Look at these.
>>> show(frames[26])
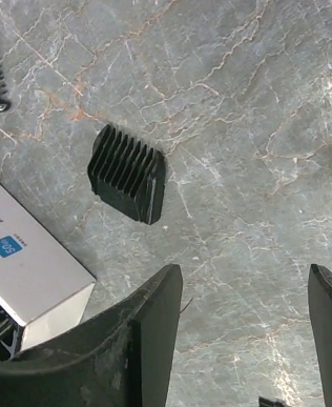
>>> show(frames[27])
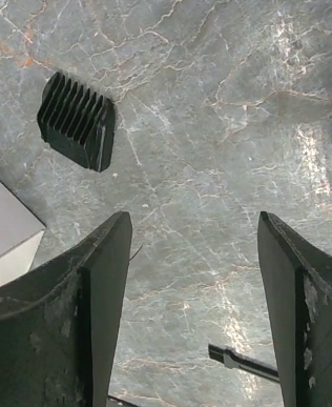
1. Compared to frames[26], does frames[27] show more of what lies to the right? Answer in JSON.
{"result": "yes"}
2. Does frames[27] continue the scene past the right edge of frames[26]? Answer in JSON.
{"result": "yes"}
